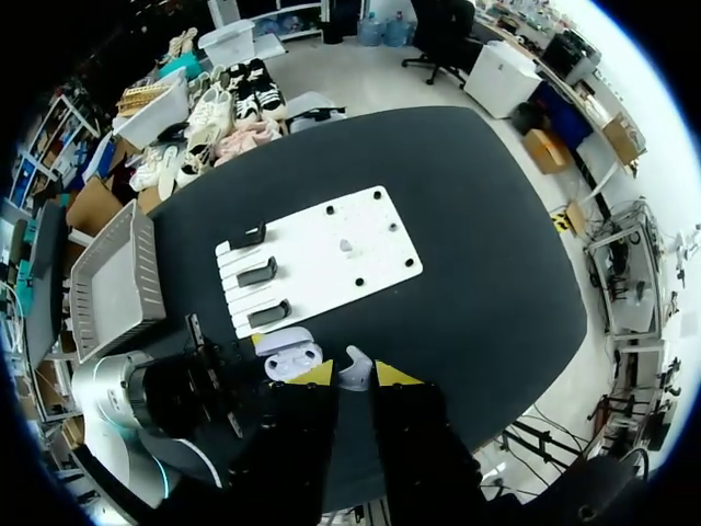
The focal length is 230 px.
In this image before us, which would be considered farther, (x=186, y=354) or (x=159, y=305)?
(x=159, y=305)

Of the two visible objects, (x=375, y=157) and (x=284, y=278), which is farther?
(x=375, y=157)

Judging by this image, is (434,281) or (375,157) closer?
(434,281)

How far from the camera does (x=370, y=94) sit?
55.49 inches

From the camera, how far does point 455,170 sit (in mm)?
392

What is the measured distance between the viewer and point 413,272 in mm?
340

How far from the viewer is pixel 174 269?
1.075 ft

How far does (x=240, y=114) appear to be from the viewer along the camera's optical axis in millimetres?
627

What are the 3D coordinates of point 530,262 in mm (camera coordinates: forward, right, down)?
(365, 350, -26)

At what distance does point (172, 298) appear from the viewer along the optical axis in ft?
1.041

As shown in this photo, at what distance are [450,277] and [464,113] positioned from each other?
1.482ft

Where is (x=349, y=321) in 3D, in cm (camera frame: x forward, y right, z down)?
(32.8, -0.8, 6.7)

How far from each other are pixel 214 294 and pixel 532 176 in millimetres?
2116

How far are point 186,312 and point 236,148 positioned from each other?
0.525 metres

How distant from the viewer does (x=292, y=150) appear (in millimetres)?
383

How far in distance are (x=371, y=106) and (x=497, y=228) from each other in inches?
60.47

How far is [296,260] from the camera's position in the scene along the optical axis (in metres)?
0.333

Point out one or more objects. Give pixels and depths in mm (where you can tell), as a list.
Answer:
- earbud (353, 372)
- open case (287, 355): 175 mm
